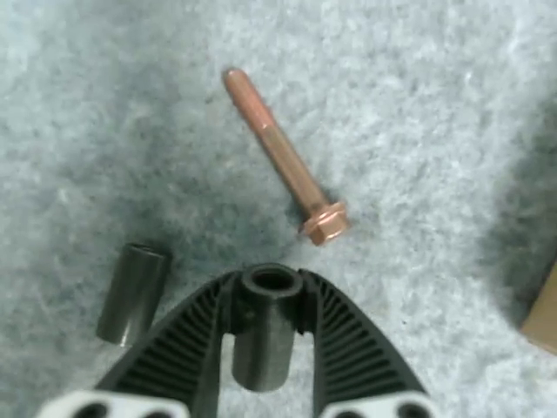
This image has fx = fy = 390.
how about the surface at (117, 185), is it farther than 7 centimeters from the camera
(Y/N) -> Y
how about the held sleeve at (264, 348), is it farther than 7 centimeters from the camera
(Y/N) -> Y
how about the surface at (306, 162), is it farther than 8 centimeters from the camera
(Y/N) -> Y
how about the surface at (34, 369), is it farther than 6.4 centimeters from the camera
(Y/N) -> Y
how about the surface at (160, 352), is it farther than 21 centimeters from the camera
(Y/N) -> N
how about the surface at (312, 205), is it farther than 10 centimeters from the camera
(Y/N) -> Y
